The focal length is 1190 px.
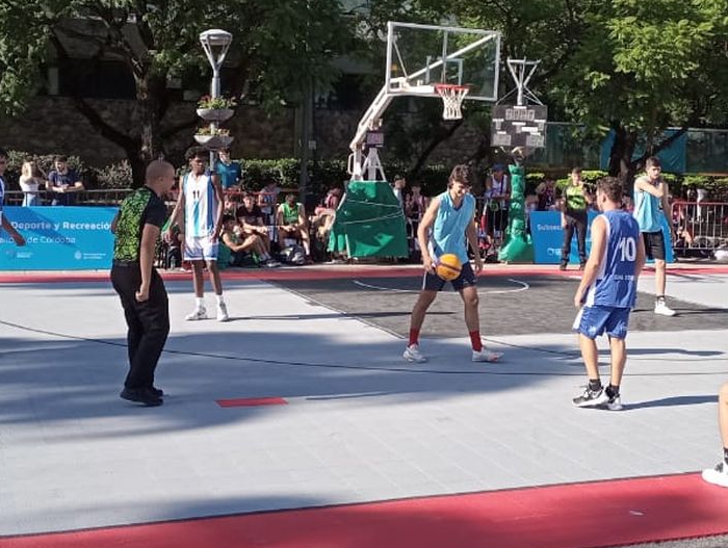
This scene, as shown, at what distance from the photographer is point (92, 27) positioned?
32.2 meters

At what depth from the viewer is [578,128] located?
32105mm

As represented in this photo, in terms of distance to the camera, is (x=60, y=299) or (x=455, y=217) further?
(x=60, y=299)

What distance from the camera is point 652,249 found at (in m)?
15.1

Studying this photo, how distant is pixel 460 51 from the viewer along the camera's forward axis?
24.0 meters

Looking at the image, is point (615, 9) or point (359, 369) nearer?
point (359, 369)

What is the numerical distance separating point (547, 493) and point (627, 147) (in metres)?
27.3

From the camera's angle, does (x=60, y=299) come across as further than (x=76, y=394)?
Yes

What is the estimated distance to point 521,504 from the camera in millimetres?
7001

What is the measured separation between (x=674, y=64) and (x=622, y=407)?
67.0 ft

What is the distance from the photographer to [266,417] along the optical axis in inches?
357

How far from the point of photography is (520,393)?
1009cm

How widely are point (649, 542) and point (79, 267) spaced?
14.7m

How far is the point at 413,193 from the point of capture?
24899 millimetres

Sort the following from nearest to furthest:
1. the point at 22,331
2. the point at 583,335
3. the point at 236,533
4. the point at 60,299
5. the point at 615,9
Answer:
the point at 236,533 < the point at 583,335 < the point at 22,331 < the point at 60,299 < the point at 615,9

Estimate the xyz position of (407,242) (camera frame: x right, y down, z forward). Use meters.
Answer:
(0.83, -0.60, 22.47)

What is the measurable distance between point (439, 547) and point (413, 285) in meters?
12.5

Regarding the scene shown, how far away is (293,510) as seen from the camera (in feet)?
22.5

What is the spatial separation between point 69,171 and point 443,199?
15.1 meters

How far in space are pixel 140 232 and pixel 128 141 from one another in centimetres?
1999

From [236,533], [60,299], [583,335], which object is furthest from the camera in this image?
[60,299]

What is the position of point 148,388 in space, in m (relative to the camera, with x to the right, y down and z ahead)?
(-1.65, 0.87, 9.37)

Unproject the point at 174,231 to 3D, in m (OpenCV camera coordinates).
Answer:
(-3.08, -0.71, 19.61)
